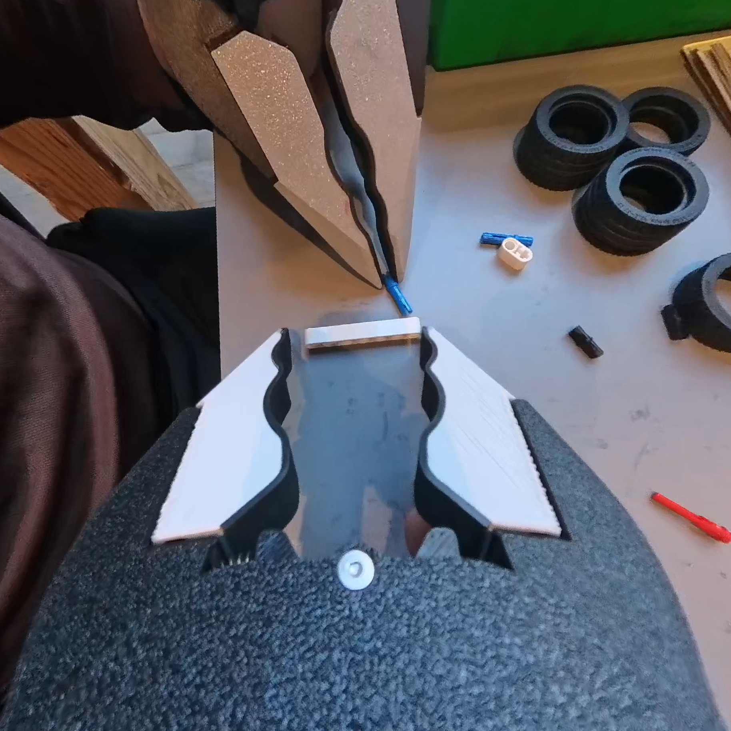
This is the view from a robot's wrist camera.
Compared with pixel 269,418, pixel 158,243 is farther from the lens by 21.2 centimetres.
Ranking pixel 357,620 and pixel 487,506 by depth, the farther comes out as pixel 487,506.
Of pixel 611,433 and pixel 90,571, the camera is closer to pixel 90,571.
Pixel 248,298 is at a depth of 16.5 centimetres.
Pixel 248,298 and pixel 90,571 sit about 13.3 centimetres from each other.
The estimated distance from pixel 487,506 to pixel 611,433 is 10.9 centimetres.
